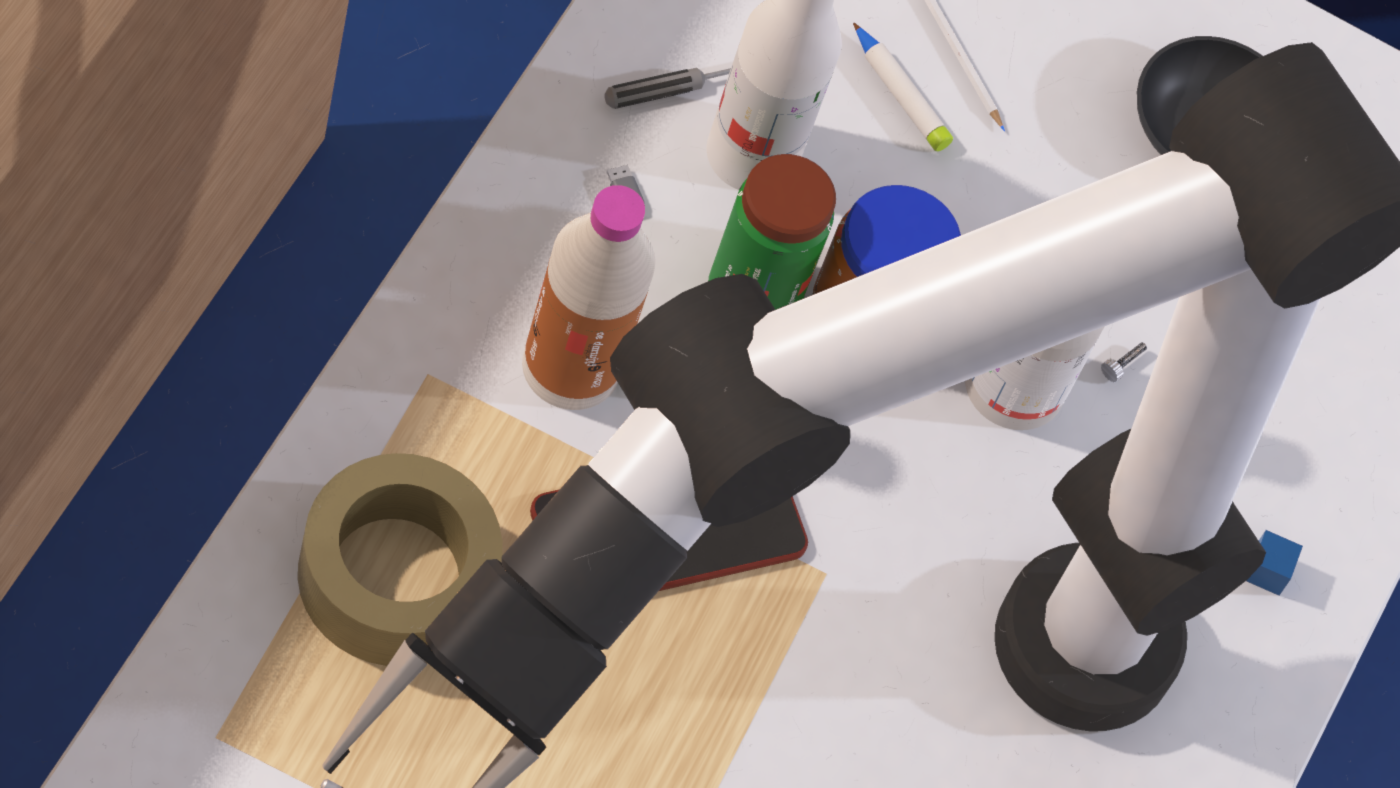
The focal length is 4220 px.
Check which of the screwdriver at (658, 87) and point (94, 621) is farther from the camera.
point (94, 621)

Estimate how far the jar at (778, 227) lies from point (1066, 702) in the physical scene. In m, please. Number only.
0.33

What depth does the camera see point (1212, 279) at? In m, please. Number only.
2.01

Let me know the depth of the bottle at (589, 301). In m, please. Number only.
2.45

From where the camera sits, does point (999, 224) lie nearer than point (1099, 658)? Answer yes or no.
Yes

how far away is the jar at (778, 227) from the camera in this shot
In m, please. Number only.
2.51

